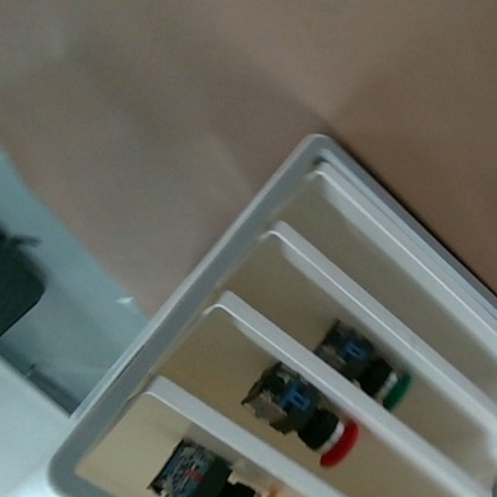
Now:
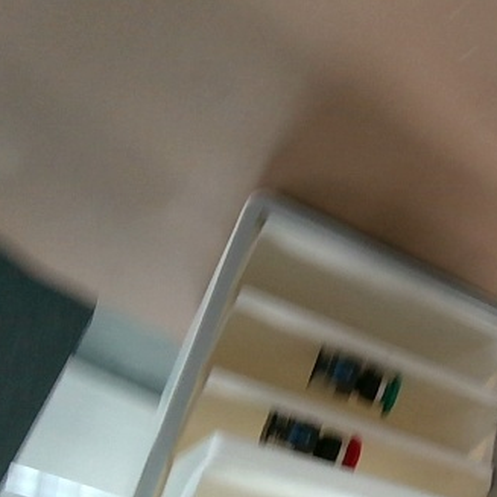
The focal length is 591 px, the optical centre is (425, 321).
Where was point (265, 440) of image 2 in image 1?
[254, 397]
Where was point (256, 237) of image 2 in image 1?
[307, 177]
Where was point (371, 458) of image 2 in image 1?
[361, 458]
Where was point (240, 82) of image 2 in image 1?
out of view
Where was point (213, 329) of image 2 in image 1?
[240, 250]
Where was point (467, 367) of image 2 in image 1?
[482, 387]
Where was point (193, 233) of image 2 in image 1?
[224, 177]
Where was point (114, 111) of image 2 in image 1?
[199, 5]
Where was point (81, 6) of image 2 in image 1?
out of view
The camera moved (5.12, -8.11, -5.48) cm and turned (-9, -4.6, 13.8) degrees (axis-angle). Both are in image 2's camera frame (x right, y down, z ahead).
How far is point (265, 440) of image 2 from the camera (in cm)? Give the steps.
Same point in image 1: (254, 397)
Lens distortion: small
With the camera's turn undone = (254, 397) rotated by (9, 4.6, -13.8) degrees = (317, 336)
Shift in y = 336 − 440 = -104 px
Pixels from centre = 336 − 321 = 15 px
Depth = (focal length × move down − pixels from centre × move ahead) ÷ shift = (591 × (-8.11) − 15 × (-5.48)) ÷ (-104) = (-4793.01 − (-82.2)) ÷ (-104) = -4710.81 ÷ (-104) = 45.3 cm
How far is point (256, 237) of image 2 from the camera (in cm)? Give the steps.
Same point in image 1: (307, 177)
Lens distortion: small
With the camera's turn undone = (307, 177) rotated by (9, 4.6, -13.8) degrees = (308, 106)
Shift in y = 106 − 237 = -131 px
Pixels from centre = 106 − 321 = -215 px
Depth = (focal length × move down − pixels from centre × move ahead) ÷ shift = (591 × (-8.11) − (-215) × (-5.48)) ÷ (-131) = (-4793.01 − 1178.2) ÷ (-131) = -5971.21 ÷ (-131) = 45.6 cm
